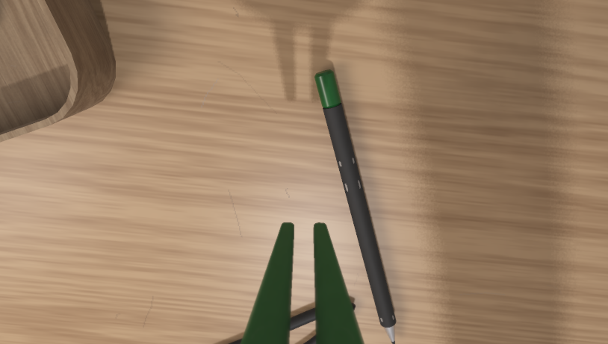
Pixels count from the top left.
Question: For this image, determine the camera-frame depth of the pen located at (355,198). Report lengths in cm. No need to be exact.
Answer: 19 centimeters

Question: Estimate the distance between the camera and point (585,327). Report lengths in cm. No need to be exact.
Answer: 23 centimeters

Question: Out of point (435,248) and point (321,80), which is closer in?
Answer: point (321,80)

